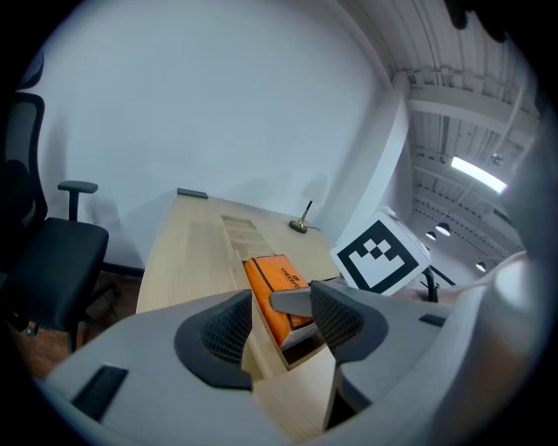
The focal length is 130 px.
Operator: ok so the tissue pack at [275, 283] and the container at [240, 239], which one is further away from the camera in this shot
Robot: I'd go with the container.
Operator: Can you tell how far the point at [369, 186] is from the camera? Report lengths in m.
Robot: 1.131m.
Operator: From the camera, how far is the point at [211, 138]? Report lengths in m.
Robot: Looks like 0.566m.
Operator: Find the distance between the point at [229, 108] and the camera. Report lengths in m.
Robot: Its depth is about 0.530m.
